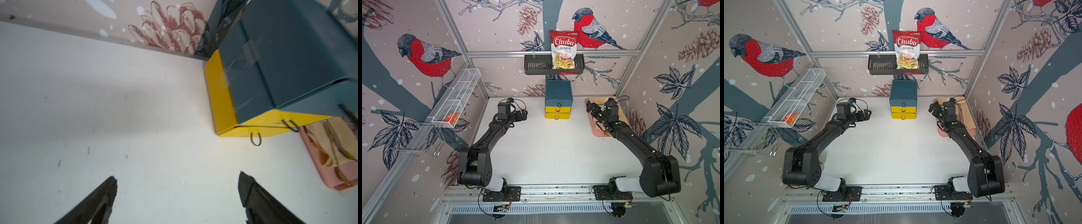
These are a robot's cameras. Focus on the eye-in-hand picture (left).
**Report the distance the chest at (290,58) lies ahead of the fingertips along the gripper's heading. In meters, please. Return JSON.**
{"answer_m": 0.120}

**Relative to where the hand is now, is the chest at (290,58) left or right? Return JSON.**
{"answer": "right"}

